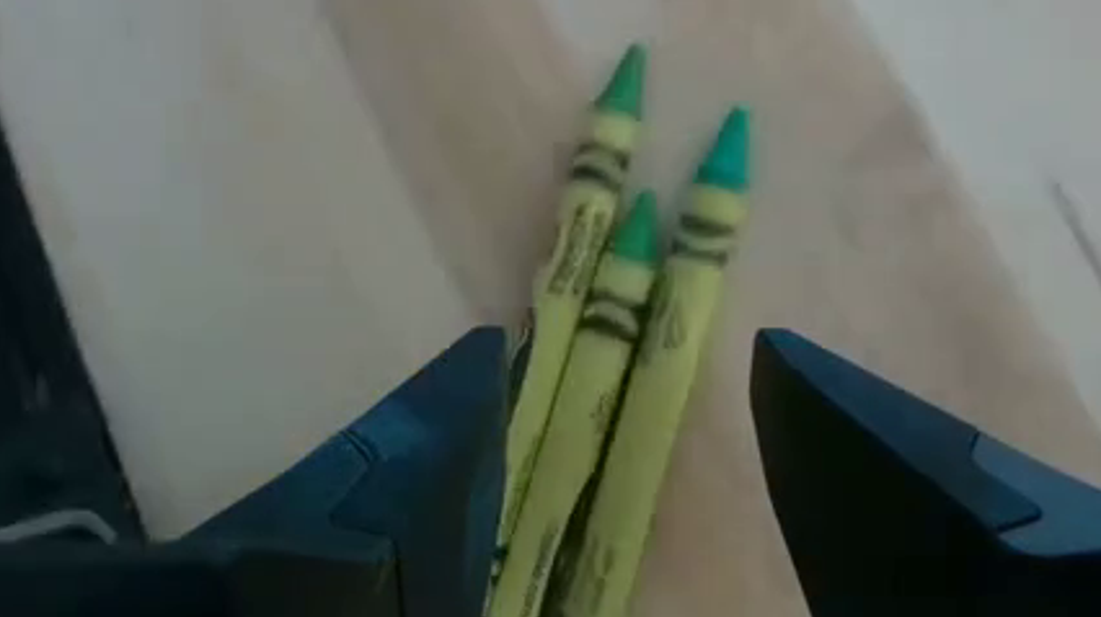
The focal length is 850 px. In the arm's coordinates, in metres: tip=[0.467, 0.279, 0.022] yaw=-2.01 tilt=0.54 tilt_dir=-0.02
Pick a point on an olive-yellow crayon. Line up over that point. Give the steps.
Olive-yellow crayon: at (587, 205)
Going straight down, the gripper lands at: (662, 374)
Offset right in the image ≈ -0.010 m
Offset up in the image ≈ 0.024 m
Image right, in the arm's axes = (cos(yaw), sin(yaw)) = (cos(-2.01), sin(-2.01)) = (-0.425, -0.905)
Image up, in the arm's axes = (-sin(yaw), cos(yaw)) = (0.905, -0.425)
Move = offset right * image right + offset up * image up = -0.010 * (-0.425, -0.905) + 0.024 * (0.905, -0.425) = (0.026, -0.001) m
New position = tip + move = (0.467, 0.279) + (0.026, -0.001) = (0.493, 0.278) m
Distance to move = sqrt(0.026^2 + (-0.001)^2) = 0.026 m
Lined up to begin with (within 0.02 m)? 0.026 >= 0.02, so no
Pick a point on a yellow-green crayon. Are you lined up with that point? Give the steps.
Yellow-green crayon: at (587, 613)
Going straight down, the gripper lands at: (662, 374)
Offset right in the image ≈ -0.009 m
Offset up in the image ≈ -0.032 m
Image right, in the arm's axes = (cos(yaw), sin(yaw)) = (cos(-2.01), sin(-2.01)) = (-0.425, -0.905)
Image up, in the arm's axes = (-sin(yaw), cos(yaw)) = (0.905, -0.425)
Move = offset right * image right + offset up * image up = -0.009 * (-0.425, -0.905) + (-0.032) * (0.905, -0.425) = (-0.025, 0.022) m
New position = tip + move = (0.467, 0.279) + (-0.025, 0.022) = (0.442, 0.301) m
Distance to move = sqrt((-0.025)^2 + 0.022^2) = 0.033 m
Lined up (within 0.02 m)? 0.033 >= 0.02, so no
